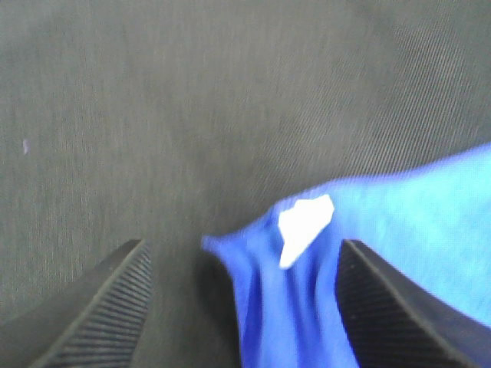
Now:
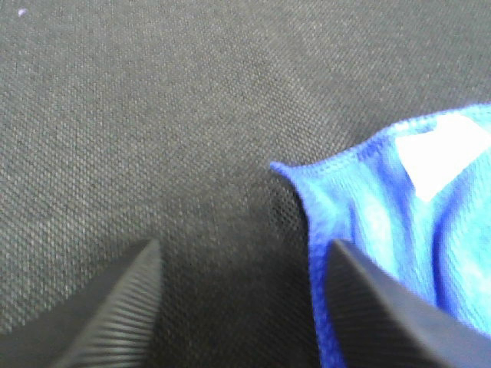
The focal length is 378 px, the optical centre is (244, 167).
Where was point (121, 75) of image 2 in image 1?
[107, 174]
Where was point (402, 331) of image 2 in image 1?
on the gripper
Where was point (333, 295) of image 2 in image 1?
on the gripper
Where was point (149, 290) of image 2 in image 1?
on the gripper
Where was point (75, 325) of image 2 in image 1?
on the gripper
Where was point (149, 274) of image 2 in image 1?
on the gripper
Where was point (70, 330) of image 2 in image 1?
on the gripper
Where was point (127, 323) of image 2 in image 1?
on the gripper
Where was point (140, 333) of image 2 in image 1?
on the gripper
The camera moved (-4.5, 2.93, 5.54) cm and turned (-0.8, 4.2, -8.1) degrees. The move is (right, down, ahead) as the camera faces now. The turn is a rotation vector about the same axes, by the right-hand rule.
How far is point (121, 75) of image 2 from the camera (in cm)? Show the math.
Same point in image 1: (107, 174)
Lens distortion: small
With the camera's turn undone = (107, 174) rotated by (0.8, -4.2, 8.1) degrees = (76, 147)
Shift in y = 147 - 75 = 72 px
Pixels from centre = 147 - 167 = -20 px
Depth = (focal length · move down - pixels from centre · move ahead) / shift = (378 · 2.93 - (-20) · 5.54) / 72 = (1107.54 - (-110.8)) / 72 = 1218.34 / 72 = 16.9 cm
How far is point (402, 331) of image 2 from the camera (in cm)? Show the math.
Same point in image 1: it moves with the camera, so can't triangulate
Depth ≈ 7.2 cm
